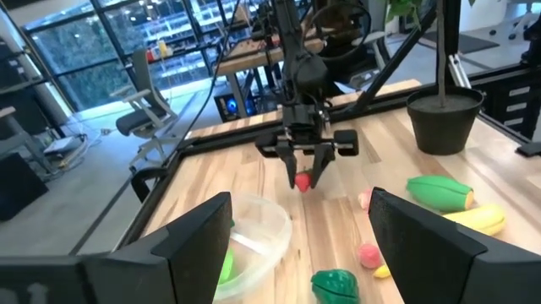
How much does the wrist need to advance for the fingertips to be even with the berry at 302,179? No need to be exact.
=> approximately 34 centimeters
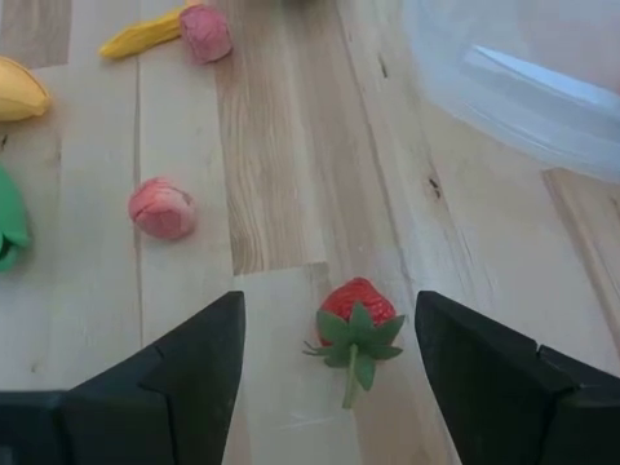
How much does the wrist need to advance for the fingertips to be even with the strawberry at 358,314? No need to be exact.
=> approximately 4 centimeters
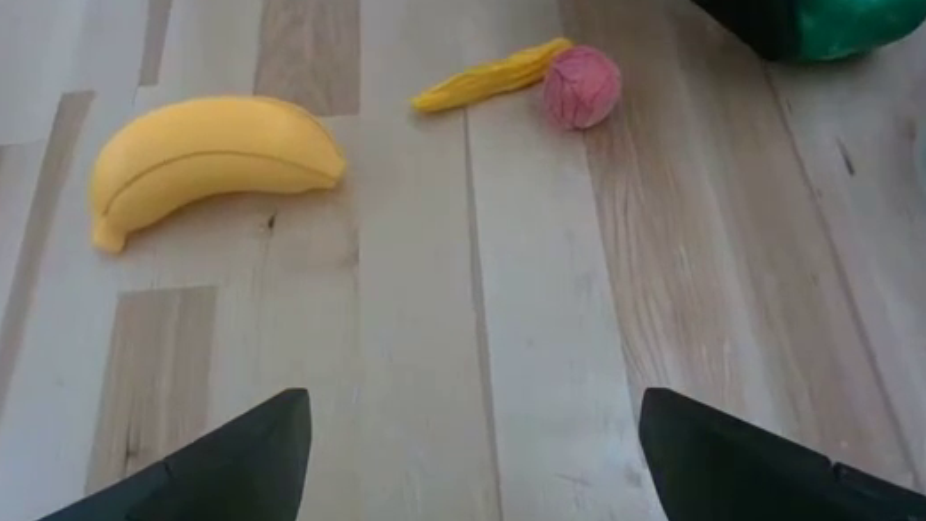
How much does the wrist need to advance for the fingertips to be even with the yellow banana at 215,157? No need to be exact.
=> approximately 11 centimeters
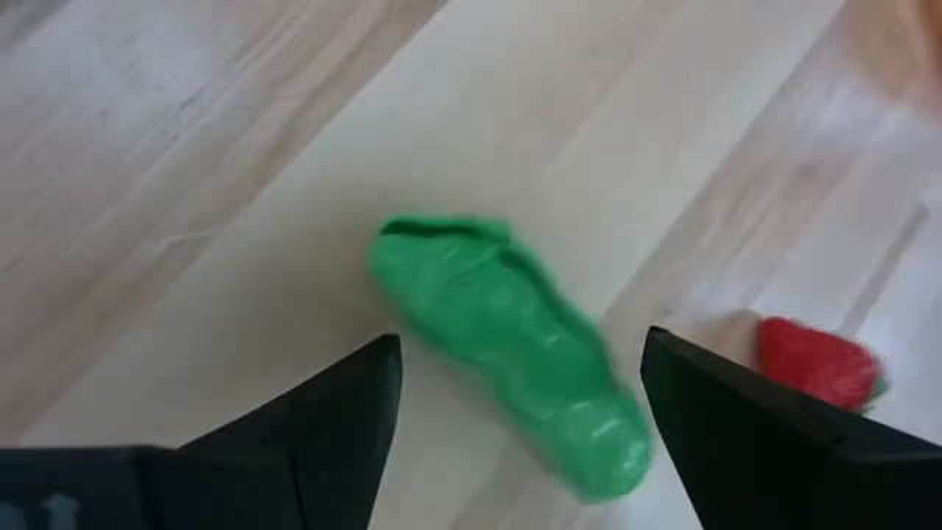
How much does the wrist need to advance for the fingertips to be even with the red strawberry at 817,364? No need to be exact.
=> approximately 3 centimeters
